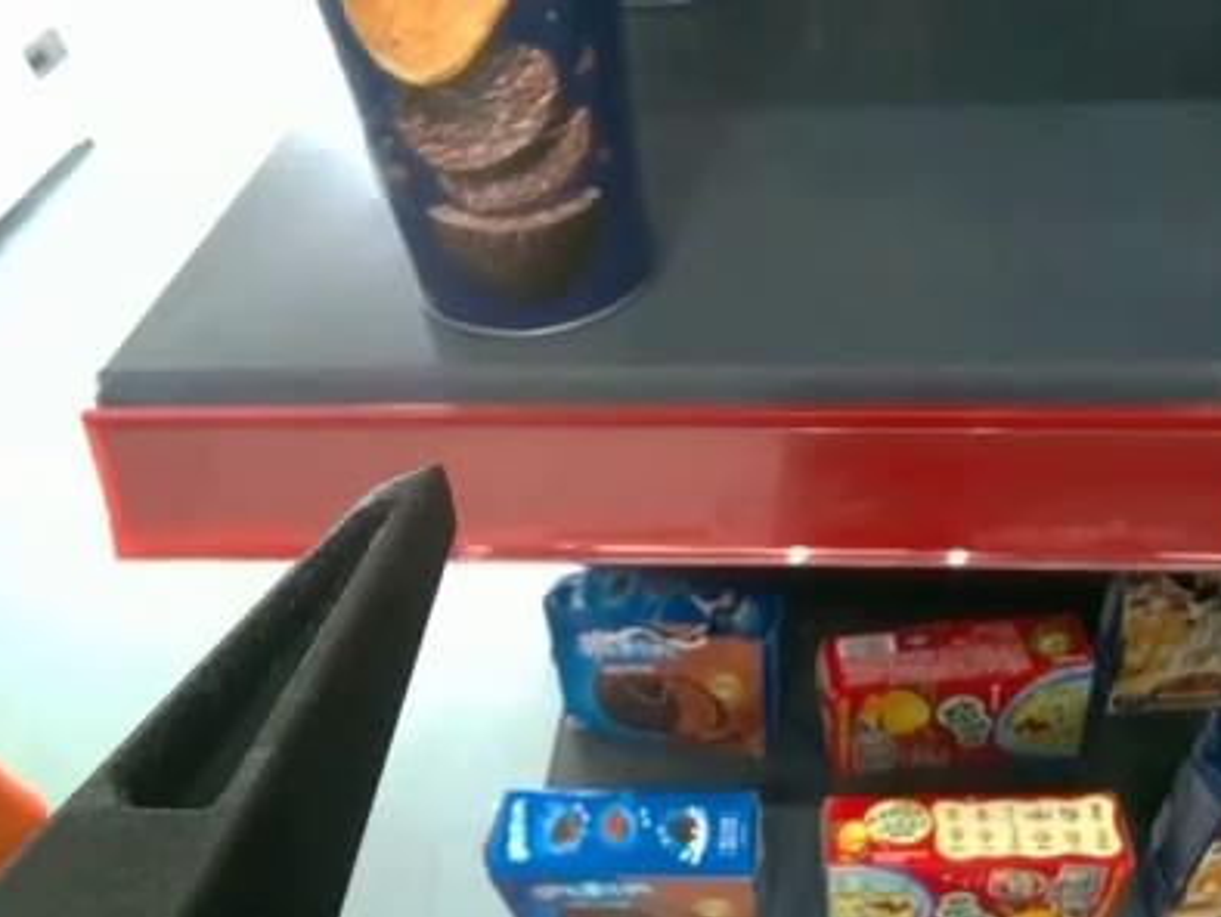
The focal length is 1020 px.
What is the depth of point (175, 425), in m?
0.26
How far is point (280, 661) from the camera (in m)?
0.10
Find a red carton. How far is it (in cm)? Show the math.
Location: (956, 865)
Endpoints: (825, 864), (1132, 864)
Apparent size = 1132 - 825 = 307 px
Physical size ~ 14.9 cm
Depth = focal length * physical size / apparent size = 1020 * 14.9 / 307 = 49.5 cm
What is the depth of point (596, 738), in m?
0.63
